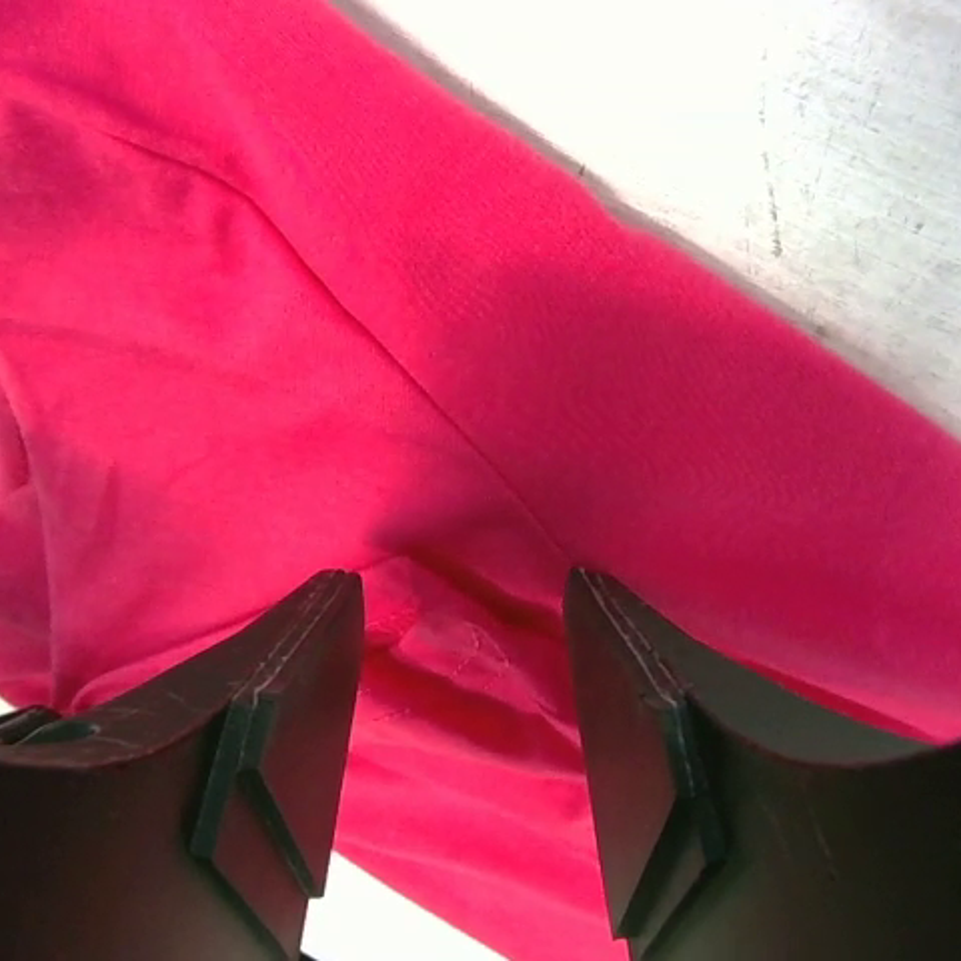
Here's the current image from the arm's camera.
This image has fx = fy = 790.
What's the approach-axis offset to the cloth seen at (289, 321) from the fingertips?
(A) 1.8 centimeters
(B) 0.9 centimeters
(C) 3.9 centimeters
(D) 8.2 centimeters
(C) 3.9 centimeters
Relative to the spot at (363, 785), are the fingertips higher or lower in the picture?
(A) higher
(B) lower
(A) higher
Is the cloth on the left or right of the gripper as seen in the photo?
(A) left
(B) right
(A) left
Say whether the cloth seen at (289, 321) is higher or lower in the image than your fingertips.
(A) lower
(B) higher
(B) higher
